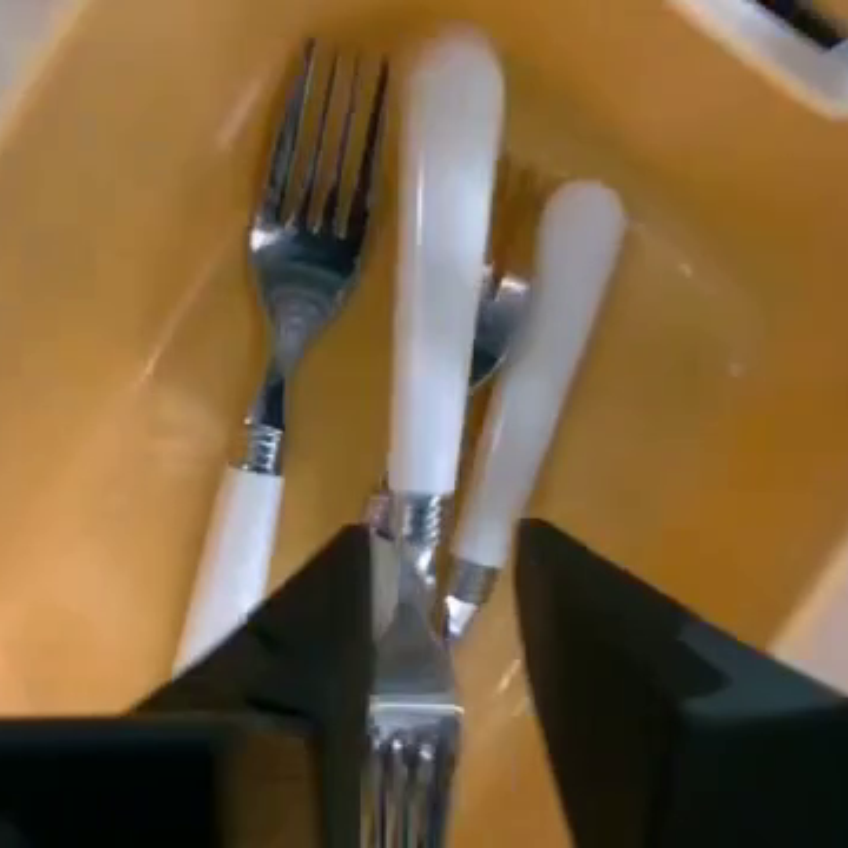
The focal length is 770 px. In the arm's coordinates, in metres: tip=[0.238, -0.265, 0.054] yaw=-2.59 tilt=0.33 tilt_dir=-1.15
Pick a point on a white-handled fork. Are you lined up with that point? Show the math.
White-handled fork: at (436, 281)
Where the gripper would land: (407, 498)
Offset right in the picture ≈ 0.002 m
Offset up in the picture ≈ 0.043 m
Picture right, in the arm's axes = (cos(yaw), sin(yaw)) = (cos(-2.59), sin(-2.59)) = (-0.852, -0.524)
Picture up, in the arm's axes = (-sin(yaw), cos(yaw)) = (0.524, -0.852)
Move = offset right × picture right + offset up × picture up = 0.002 × (-0.852, -0.524) + 0.043 × (0.524, -0.852) = (0.021, -0.038) m
Target = tip + move = (0.238, -0.265) + (0.021, -0.038) = (0.259, -0.303) m
Length of the move = √(0.021² + (-0.038)²) = 0.043 m
Lined up (within 0.02 m)? 0.043 ≥ 0.02, so no
